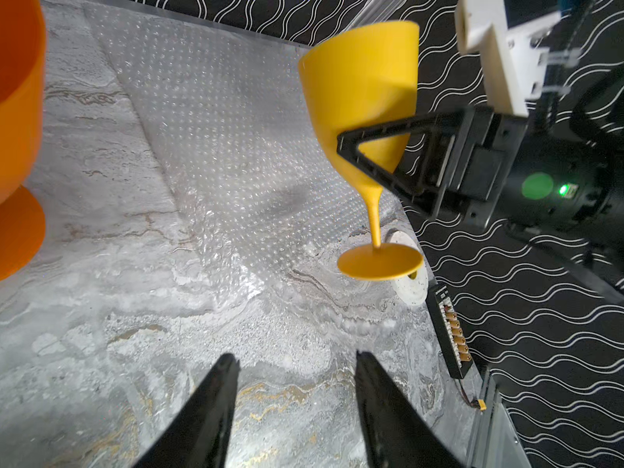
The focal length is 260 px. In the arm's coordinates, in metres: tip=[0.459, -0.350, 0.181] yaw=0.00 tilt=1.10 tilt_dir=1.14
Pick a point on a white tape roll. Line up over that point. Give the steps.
White tape roll: pixel (410, 288)
Where the gripper would land: (171, 370)
Offset right in the picture ~ 0.369 m
Offset up in the picture ~ 0.117 m
Picture right, in the arm's axes = (cos(yaw), sin(yaw)) = (cos(0.00), sin(0.00)) = (1.000, 0.000)
Picture up, in the arm's axes = (-sin(yaw), cos(yaw)) = (0.000, 1.000)
Move = offset right * picture right + offset up * picture up = 0.369 * (1.000, 0.000) + 0.117 * (0.000, 1.000) = (0.369, 0.117) m
Target = tip + move = (0.459, -0.350) + (0.369, 0.117) = (0.828, -0.233) m
Length of the move = sqrt(0.369**2 + 0.117**2) = 0.387 m
Lined up before the move (within 0.02 m)? 0.387 >= 0.02, so no
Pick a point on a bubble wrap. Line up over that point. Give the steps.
Bubble wrap: pixel (210, 83)
Where the gripper would land: (171, 370)
Offset right in the picture ~ -0.021 m, after correcting for the viewing angle (in raw pixels, the point is right of the landing spot)
Offset up in the picture ~ 0.285 m
Picture right, in the arm's axes = (cos(yaw), sin(yaw)) = (cos(0.00), sin(0.00)) = (1.000, 0.000)
Picture up, in the arm's axes = (-sin(yaw), cos(yaw)) = (0.000, 1.000)
Move = offset right * picture right + offset up * picture up = -0.021 * (1.000, 0.000) + 0.285 * (0.000, 1.000) = (-0.021, 0.285) m
Target = tip + move = (0.459, -0.350) + (-0.021, 0.285) = (0.438, -0.065) m
Length of the move = sqrt((-0.021)**2 + 0.285**2) = 0.286 m
Lined up before the move (within 0.02 m)? 0.286 >= 0.02, so no
